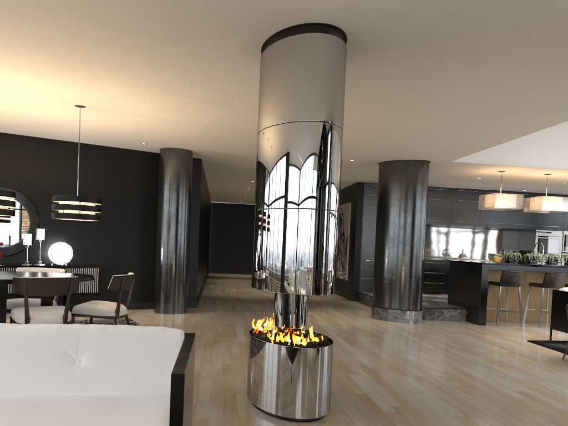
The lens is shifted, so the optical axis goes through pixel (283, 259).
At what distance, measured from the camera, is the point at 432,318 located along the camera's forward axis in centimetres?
868

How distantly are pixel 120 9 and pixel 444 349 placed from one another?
5.12 meters

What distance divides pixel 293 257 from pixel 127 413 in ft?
5.42

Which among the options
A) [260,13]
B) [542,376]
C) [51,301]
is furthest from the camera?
[51,301]

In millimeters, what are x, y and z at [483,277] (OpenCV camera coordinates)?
(3398, 301, 8320)

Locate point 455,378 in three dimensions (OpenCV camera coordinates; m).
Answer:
(1.68, 1.16, 4.80)

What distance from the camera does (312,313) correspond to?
890cm

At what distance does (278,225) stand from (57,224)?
222 inches

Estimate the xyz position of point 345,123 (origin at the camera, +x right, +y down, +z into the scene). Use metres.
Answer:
(0.75, -1.66, 5.98)

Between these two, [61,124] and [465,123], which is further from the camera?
[61,124]

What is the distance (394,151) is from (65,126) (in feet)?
15.7

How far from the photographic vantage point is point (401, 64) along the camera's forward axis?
398cm

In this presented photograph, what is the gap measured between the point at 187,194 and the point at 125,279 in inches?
111

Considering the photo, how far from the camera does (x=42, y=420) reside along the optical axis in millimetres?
1904

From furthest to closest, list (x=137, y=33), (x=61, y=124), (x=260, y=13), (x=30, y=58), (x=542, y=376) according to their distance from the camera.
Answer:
(x=61, y=124), (x=542, y=376), (x=30, y=58), (x=137, y=33), (x=260, y=13)

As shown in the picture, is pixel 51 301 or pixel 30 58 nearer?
pixel 30 58

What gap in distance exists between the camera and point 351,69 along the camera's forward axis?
414cm

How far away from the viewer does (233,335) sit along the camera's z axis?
21.3 ft

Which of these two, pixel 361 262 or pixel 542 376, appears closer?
pixel 542 376

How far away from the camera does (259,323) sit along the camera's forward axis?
3.97 meters

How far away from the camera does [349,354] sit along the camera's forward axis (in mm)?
5666

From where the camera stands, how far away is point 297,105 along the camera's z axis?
132 inches

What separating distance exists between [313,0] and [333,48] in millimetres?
395
